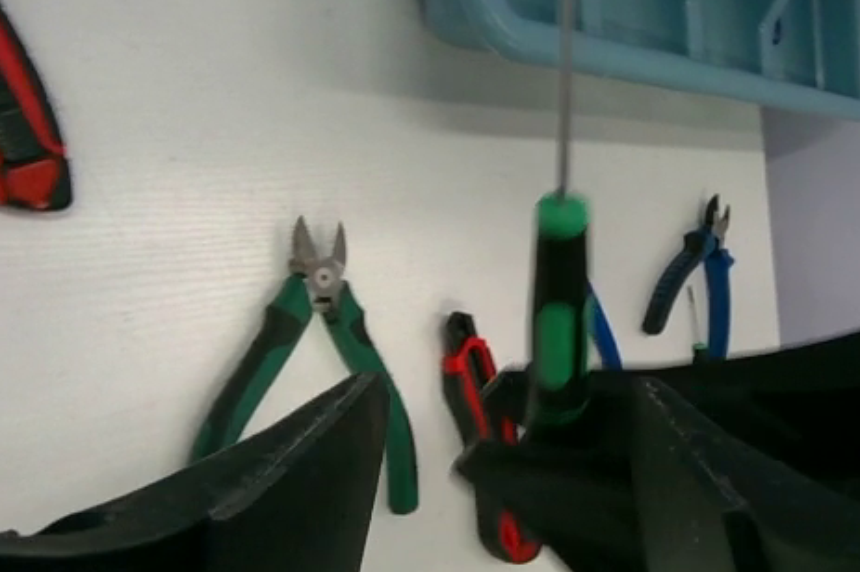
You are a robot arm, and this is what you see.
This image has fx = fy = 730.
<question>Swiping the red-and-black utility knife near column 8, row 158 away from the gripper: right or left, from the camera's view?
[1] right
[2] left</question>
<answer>2</answer>
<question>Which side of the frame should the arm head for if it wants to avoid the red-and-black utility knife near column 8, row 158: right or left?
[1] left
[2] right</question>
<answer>2</answer>
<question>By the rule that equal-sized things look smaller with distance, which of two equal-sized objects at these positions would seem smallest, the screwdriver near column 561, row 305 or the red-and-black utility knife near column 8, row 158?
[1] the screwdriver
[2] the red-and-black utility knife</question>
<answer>2</answer>
